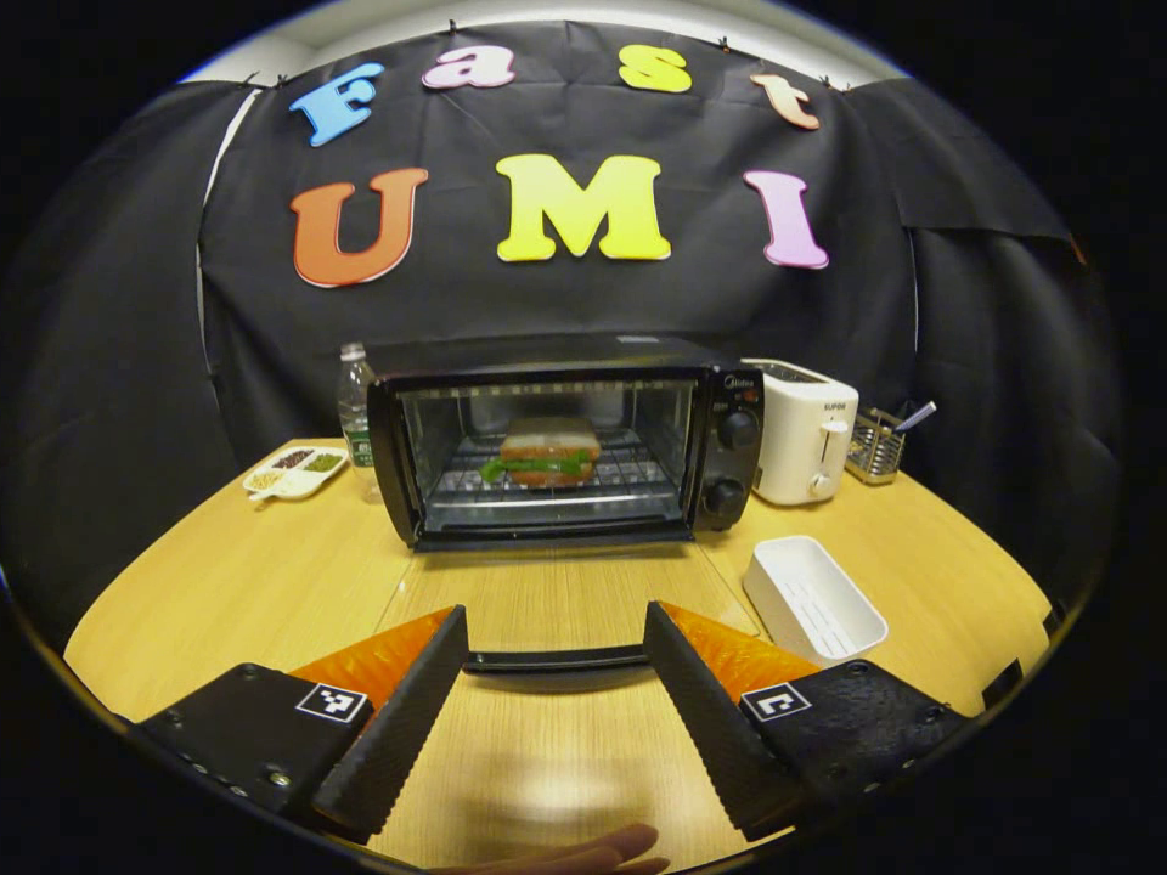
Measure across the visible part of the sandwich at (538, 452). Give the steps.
Actual size: about 9.8 cm
Edge pixels: (500, 452), (599, 452)
Size in pixels = 599 - 500 = 99 px
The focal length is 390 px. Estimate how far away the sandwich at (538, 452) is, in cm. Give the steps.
Distance = focal length * actual size / size in pixels = 390 * 9.8 / 99 = 38.6 cm
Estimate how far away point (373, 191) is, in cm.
55.2
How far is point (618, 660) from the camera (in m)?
0.210
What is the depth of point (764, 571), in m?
0.253
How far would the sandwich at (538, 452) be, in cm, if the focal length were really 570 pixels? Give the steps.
Distance = focal length * actual size / size in pixels = 570 * 9.8 / 99 = 56.4 cm
